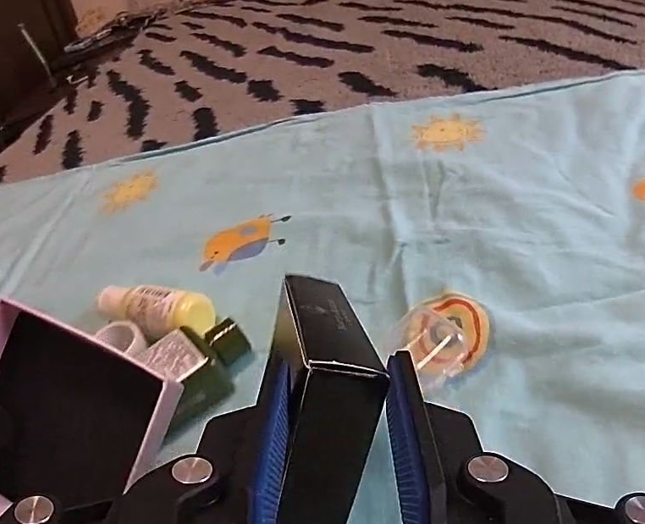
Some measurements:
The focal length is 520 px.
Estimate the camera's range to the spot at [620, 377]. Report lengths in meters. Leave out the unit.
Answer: 0.189
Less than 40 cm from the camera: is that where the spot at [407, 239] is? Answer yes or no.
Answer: yes
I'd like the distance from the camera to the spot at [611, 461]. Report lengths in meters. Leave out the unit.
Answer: 0.164
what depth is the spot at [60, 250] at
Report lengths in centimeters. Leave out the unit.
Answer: 41.5
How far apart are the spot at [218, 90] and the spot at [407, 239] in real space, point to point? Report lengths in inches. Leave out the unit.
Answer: 18.4
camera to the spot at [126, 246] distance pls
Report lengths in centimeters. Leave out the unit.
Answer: 38.9
